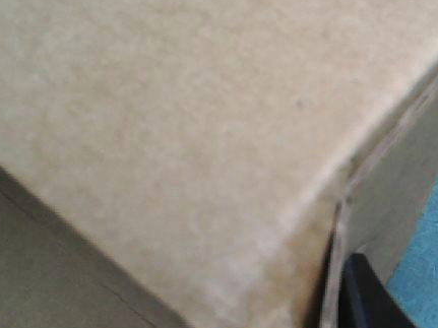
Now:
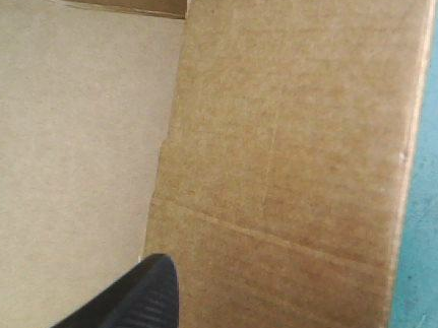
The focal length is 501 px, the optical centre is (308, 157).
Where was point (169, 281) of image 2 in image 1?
on the gripper
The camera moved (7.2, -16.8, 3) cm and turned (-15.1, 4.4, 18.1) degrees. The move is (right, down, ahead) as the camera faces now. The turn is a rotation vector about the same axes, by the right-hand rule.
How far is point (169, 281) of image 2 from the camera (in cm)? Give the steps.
Match in image 1: it moves with the camera, so can't triangulate
Depth by eye ≈ 11.4 cm
